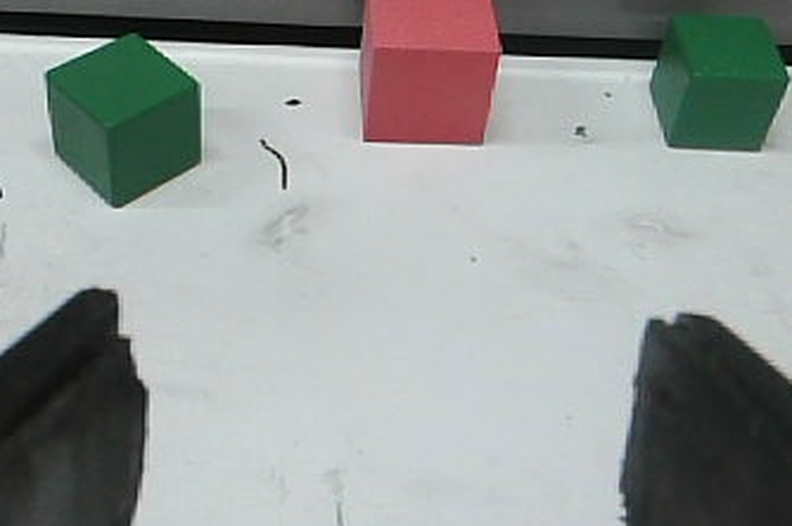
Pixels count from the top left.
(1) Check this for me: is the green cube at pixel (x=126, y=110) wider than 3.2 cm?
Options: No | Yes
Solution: Yes
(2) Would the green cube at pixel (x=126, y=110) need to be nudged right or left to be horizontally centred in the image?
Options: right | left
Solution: right
